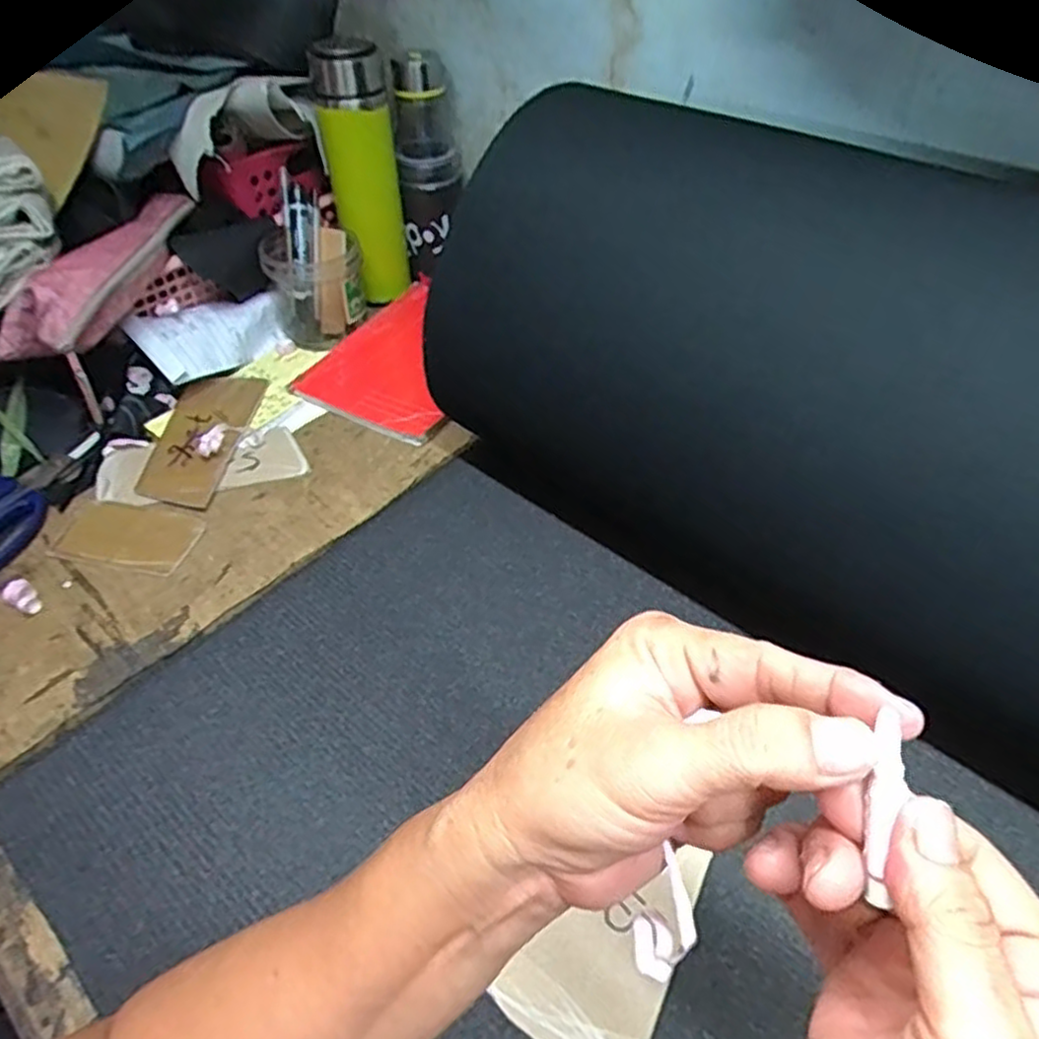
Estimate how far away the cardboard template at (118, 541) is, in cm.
54.4
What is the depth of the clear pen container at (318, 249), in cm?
69.4
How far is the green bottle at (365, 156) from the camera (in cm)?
68.0
